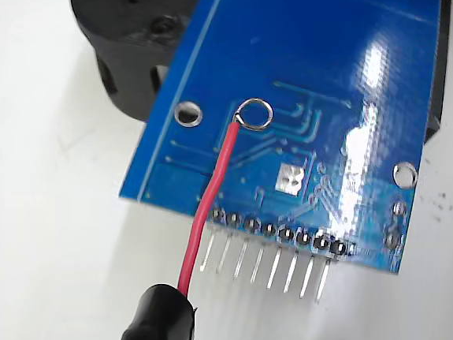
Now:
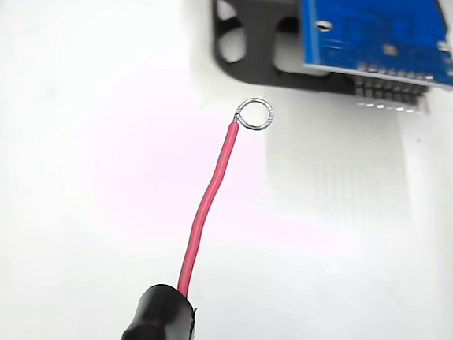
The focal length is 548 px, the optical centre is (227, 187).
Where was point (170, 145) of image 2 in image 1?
[16, 204]
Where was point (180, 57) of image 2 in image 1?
[60, 64]
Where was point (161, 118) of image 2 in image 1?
[15, 161]
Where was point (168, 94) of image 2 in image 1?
[30, 124]
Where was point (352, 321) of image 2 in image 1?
out of view
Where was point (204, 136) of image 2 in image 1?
[56, 198]
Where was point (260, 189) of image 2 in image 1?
[105, 291]
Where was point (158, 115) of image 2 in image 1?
[13, 156]
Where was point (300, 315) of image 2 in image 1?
out of view
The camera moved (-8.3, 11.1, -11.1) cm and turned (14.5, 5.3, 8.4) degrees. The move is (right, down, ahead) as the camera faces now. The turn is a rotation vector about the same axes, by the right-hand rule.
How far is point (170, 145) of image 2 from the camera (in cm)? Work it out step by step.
In image 1: (16, 204)
Lens distortion: too large to triangulate
Estimated depth ≈ 33.6 cm
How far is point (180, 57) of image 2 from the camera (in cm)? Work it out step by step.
In image 1: (60, 64)
Lens distortion: too large to triangulate
Estimated depth ≈ 37.6 cm
